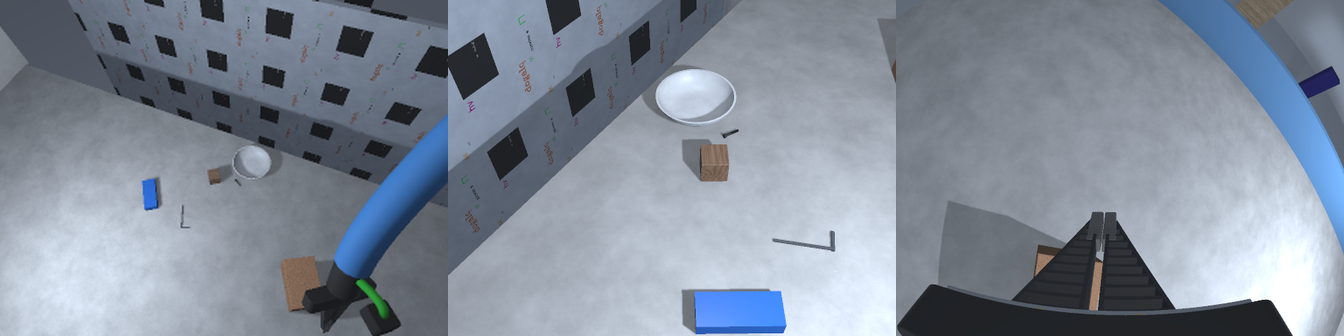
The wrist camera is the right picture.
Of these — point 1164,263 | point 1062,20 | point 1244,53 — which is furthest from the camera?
point 1244,53

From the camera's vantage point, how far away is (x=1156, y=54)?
0.44 metres

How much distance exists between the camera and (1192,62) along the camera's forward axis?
471 millimetres

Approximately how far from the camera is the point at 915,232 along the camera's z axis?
0.798ft

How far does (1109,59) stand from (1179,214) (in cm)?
30.2

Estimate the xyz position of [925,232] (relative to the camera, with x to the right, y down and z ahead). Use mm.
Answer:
(-279, 92, 250)

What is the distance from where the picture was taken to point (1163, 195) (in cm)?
38.4

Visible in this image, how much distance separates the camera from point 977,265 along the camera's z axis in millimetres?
270

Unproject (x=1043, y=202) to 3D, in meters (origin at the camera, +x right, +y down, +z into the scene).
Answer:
(-0.108, 0.049, 0.319)

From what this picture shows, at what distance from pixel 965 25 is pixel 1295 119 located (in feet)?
2.53

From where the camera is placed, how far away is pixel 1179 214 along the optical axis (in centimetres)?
38.8

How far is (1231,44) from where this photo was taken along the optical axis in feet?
1.52

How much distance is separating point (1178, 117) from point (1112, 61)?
161 mm

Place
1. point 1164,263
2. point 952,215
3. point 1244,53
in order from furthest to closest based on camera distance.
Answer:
point 1244,53
point 1164,263
point 952,215

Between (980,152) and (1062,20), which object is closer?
(980,152)

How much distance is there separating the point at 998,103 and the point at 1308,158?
76.0 cm

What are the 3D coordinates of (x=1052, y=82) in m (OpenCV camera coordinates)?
(-0.110, -0.139, 0.356)

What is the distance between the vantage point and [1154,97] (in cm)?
41.6

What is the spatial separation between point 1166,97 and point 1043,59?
0.23m

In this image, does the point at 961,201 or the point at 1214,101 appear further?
the point at 1214,101

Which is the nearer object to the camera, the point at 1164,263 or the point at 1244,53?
the point at 1164,263

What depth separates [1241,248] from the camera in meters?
0.42

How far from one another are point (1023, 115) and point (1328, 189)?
835 millimetres
